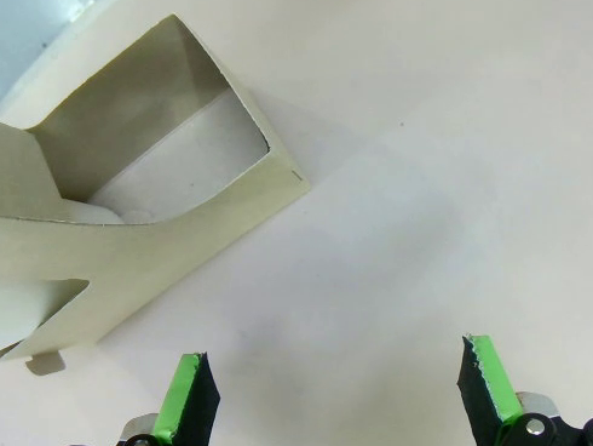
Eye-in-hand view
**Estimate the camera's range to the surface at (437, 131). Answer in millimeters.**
239 millimeters

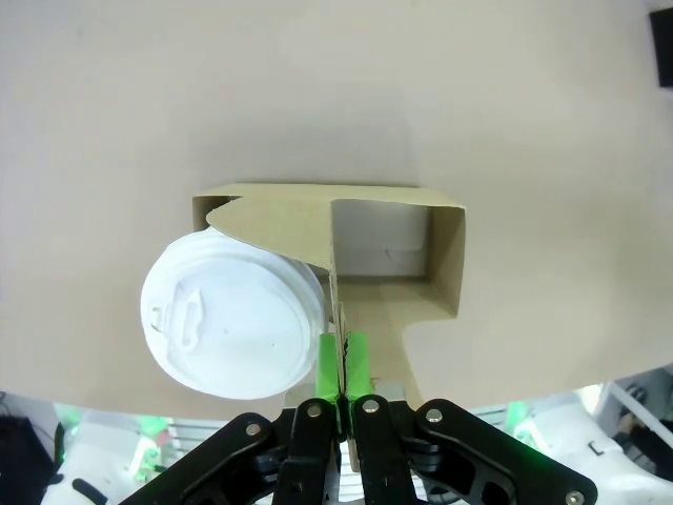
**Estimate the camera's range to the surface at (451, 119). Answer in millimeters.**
335 millimeters

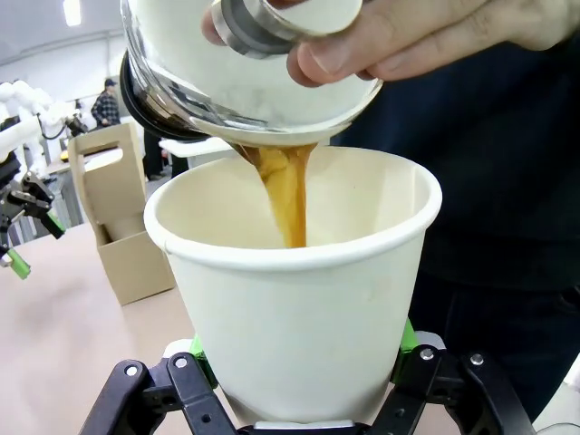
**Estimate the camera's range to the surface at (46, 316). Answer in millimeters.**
374 millimeters

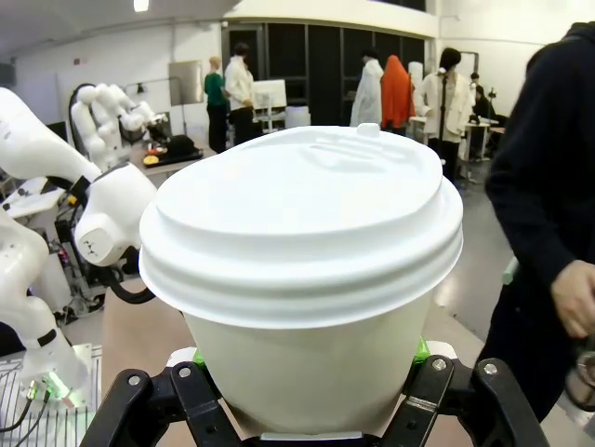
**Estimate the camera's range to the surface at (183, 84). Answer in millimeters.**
5564 millimeters

